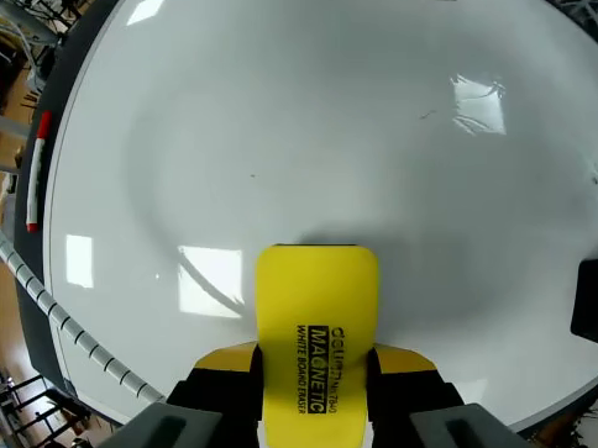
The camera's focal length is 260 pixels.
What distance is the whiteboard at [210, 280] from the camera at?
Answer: about 15.2 centimetres
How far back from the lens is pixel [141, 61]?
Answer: about 17.0 centimetres
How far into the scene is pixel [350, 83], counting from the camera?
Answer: about 15.3 centimetres
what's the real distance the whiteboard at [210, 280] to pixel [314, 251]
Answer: about 8.7 centimetres
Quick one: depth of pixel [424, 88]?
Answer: about 14.9 centimetres
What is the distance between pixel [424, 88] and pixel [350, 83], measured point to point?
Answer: about 5.3 centimetres
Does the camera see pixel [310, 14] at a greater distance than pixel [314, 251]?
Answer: yep
